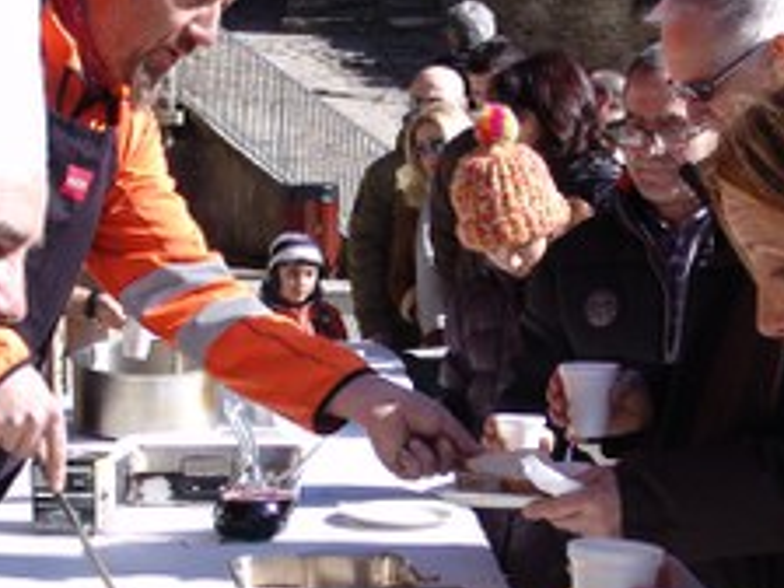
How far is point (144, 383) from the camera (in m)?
4.785
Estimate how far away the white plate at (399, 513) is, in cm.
389.5
